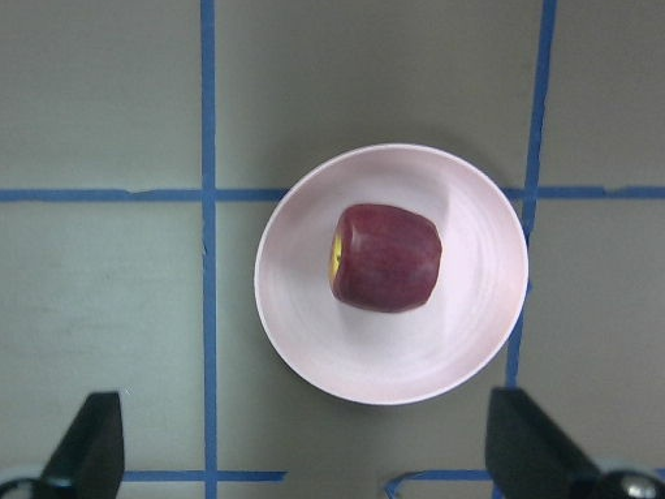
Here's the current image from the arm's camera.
The distance from the fingertips to the bowl at x=374, y=357 is 0.333 m.
Projected onto the approach axis, the distance from the fingertips to the apple at x=385, y=256 comes to 0.233 m.
The lateral move that lines the hand up with the apple at x=385, y=256 is 0.064 m right.
